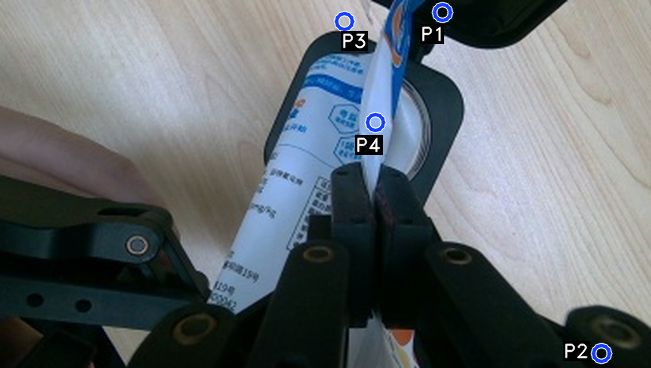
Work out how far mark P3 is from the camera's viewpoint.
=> In camera coordinates, mark P3 has a depth of 236 mm.
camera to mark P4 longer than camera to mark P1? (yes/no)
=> no
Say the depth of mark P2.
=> From the lens, mark P2 is about 50 mm away.
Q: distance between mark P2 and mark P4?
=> The 3D distance between mark P2 and mark P4 comes to 65 mm.
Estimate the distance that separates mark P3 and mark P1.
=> distance from mark P3 to mark P1 is roughly 109 mm
